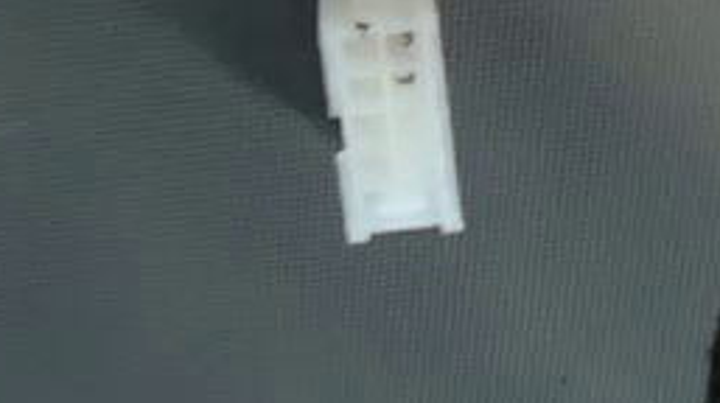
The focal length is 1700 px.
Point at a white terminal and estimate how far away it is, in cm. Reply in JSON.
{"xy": [376, 6], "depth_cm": 17.7}
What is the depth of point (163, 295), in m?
0.203
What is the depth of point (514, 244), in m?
0.201
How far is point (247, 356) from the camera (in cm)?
20.5
